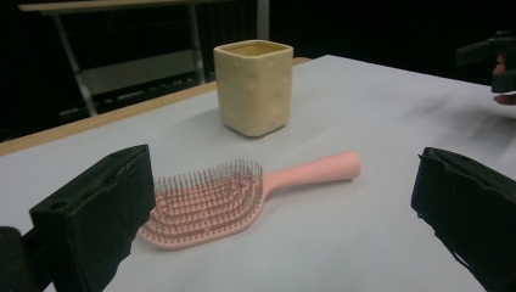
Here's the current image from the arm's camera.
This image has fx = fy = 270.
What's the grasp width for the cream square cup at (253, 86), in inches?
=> That'd be about 3.9 inches.
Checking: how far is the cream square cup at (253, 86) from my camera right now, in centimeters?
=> About 31.7 centimeters.
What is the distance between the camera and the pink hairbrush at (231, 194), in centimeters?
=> The pink hairbrush at (231, 194) sits about 25.1 centimeters away.
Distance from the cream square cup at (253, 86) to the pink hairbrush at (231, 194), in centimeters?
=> About 13.5 centimeters apart.
